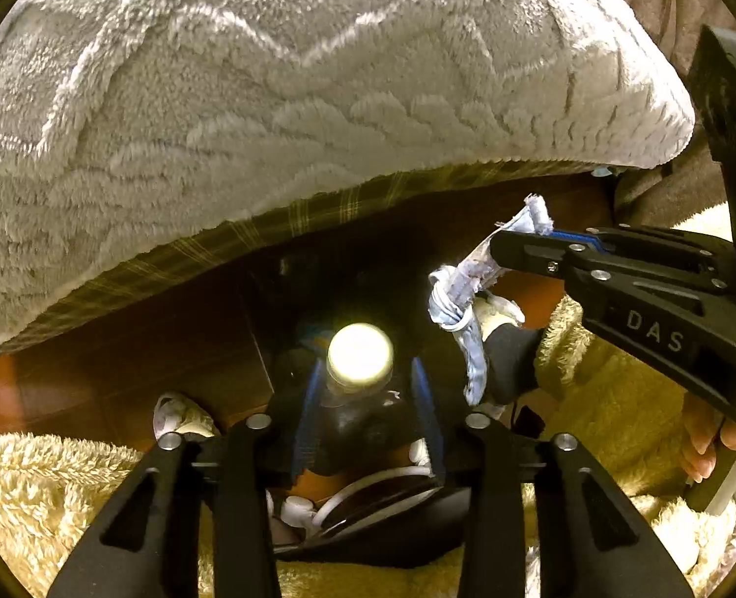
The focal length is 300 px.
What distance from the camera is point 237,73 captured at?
0.216 feet

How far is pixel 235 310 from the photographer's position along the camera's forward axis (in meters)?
0.404

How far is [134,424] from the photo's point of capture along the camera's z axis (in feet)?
1.111

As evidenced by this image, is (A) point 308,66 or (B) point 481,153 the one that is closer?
(A) point 308,66

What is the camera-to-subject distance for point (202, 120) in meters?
0.075

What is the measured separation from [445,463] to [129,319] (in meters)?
0.485

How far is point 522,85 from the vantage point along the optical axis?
11.1 cm

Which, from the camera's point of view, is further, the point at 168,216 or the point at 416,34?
the point at 168,216

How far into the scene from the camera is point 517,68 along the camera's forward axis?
99 mm

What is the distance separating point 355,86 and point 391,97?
0.019 metres

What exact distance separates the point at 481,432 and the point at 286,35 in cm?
12.5

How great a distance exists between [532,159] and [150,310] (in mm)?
507

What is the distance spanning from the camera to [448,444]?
7.3 centimetres

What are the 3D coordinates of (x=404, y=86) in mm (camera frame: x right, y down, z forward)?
(14, -84, 98)

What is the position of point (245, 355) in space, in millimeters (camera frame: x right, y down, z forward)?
(-173, 80, 402)

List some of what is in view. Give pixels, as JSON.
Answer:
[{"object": "pale cap", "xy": [360, 353]}]

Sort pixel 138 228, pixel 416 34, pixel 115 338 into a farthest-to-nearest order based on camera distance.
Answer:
pixel 115 338
pixel 138 228
pixel 416 34

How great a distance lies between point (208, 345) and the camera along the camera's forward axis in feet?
1.273
